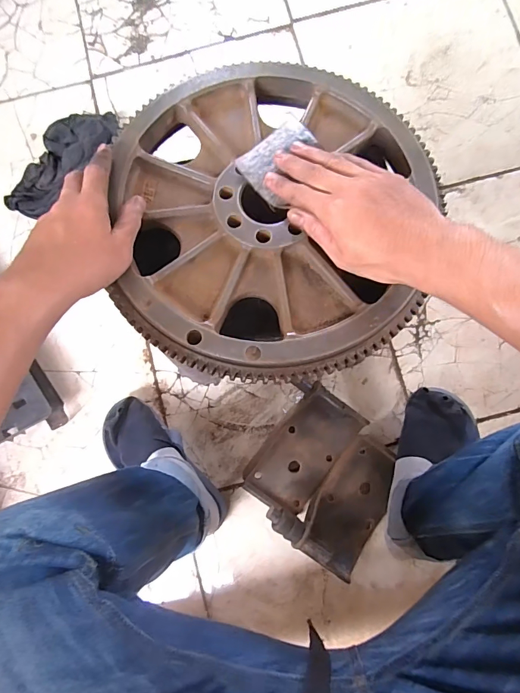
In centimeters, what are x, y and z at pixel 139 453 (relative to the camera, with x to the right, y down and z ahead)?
(-18.0, 16.1, 59.2)

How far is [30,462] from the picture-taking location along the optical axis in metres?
0.674

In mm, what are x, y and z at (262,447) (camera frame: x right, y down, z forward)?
(3, 165, 648)

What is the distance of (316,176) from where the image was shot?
32.2cm

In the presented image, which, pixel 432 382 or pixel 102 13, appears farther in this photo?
pixel 102 13

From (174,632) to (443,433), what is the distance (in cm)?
46.9

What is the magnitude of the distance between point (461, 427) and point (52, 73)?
3.214 ft

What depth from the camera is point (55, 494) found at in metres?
0.345

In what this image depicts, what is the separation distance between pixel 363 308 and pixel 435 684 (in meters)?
0.312

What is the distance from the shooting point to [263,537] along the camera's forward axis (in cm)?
62.8

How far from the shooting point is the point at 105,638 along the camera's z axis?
0.243 metres

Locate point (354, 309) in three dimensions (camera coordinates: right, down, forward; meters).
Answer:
(0.079, -0.031, 0.333)

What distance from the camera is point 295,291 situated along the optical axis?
34.6 cm

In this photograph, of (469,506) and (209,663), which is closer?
(209,663)

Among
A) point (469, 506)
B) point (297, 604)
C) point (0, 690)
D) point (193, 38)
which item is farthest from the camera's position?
point (193, 38)

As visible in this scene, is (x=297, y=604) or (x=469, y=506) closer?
(x=469, y=506)

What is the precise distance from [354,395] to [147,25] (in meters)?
0.812

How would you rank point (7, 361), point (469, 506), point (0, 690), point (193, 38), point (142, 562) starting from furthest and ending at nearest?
point (193, 38)
point (469, 506)
point (142, 562)
point (7, 361)
point (0, 690)

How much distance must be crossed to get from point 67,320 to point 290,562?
1.804 feet

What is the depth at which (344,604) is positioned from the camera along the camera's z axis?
62.1 cm

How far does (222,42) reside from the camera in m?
0.761

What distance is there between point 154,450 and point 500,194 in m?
0.727

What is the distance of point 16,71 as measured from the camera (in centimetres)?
77.1
